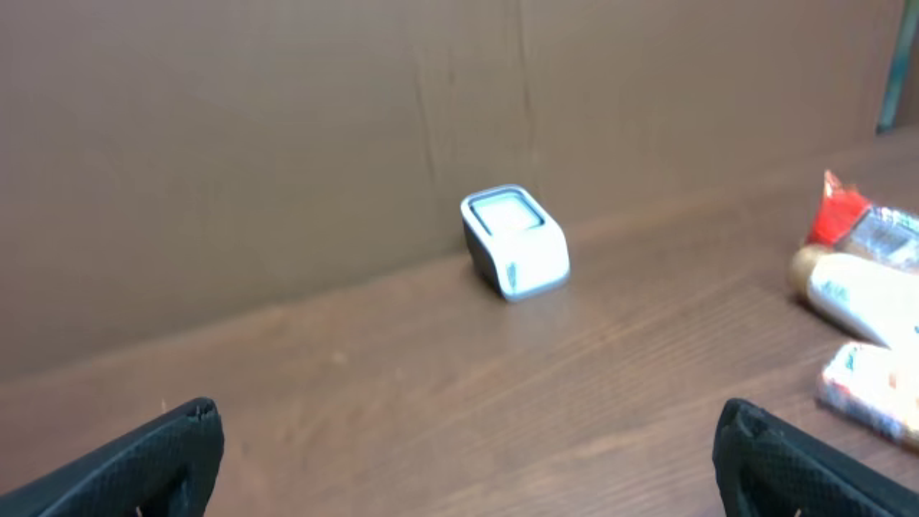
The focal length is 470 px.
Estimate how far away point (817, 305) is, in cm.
40.9
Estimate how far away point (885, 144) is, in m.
0.781
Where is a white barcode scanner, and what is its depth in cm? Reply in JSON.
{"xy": [514, 237], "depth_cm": 52.2}
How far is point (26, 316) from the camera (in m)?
0.564
